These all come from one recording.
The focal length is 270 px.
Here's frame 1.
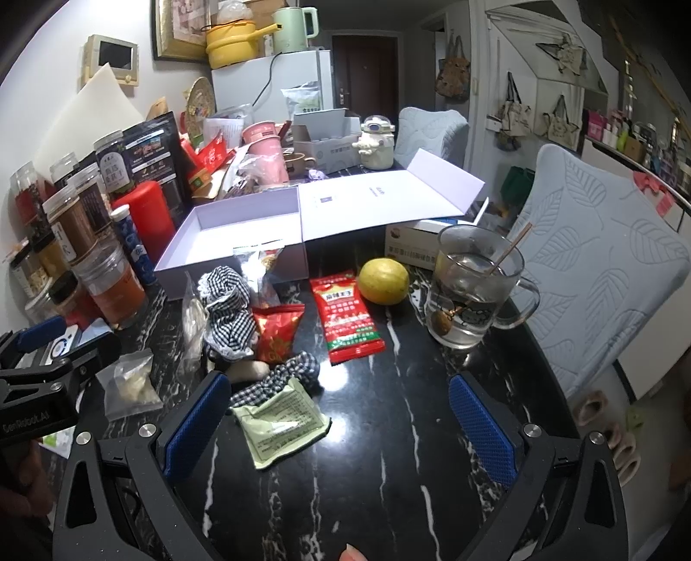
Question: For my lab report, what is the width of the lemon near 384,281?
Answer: 0.060 meters

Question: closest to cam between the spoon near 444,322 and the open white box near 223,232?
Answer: The spoon

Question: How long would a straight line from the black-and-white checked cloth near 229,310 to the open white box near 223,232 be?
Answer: 0.300 meters

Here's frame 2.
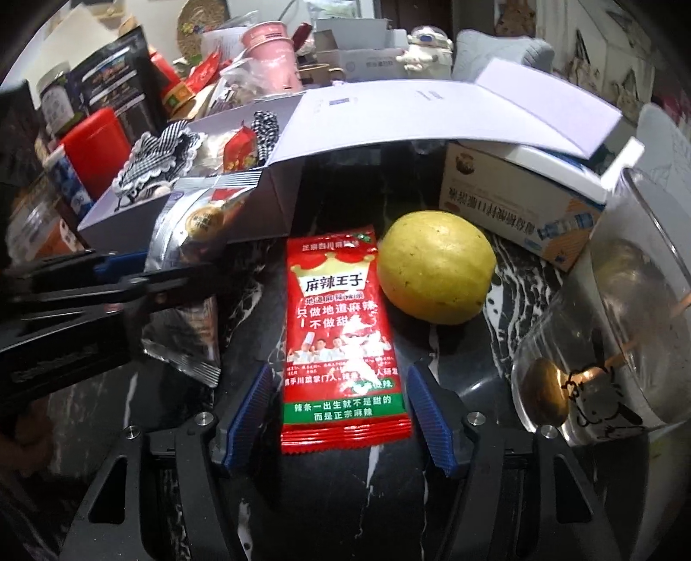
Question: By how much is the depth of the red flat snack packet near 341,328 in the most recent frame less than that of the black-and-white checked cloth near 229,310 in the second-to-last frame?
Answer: 0.109 meters

